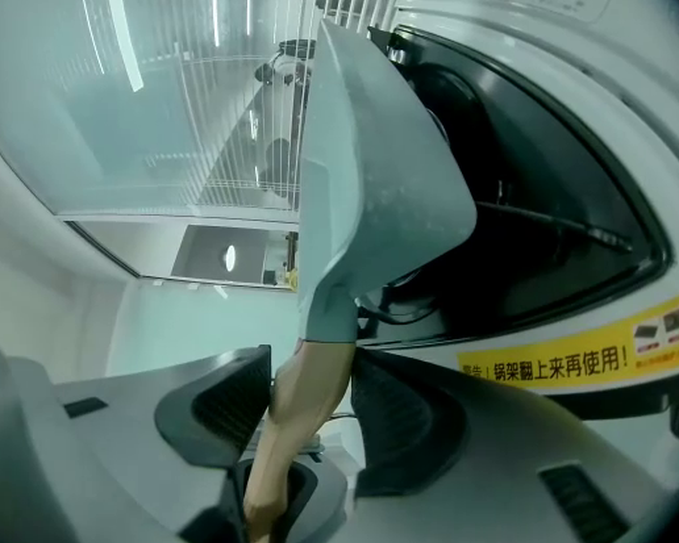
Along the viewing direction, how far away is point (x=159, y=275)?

About 1.306 m from the camera.

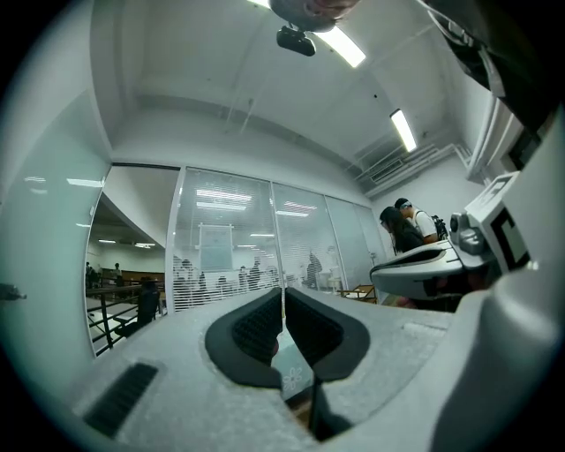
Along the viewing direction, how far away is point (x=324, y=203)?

About 2.237 m from the camera.

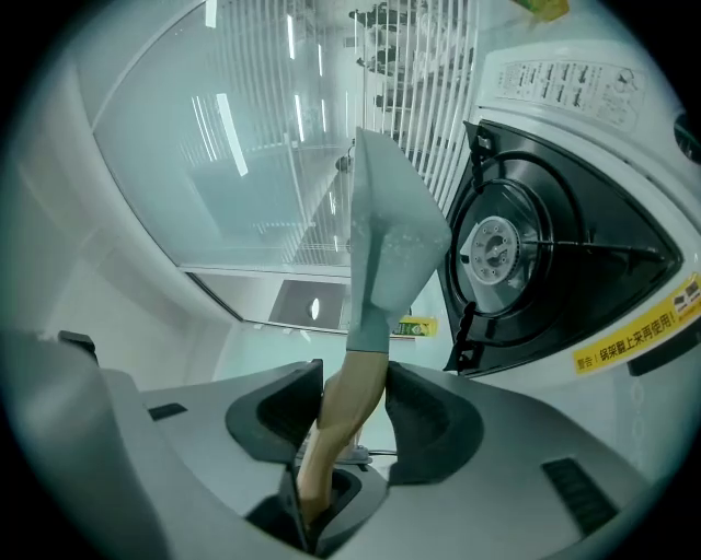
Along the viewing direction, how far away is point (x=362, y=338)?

About 0.084 m from the camera.

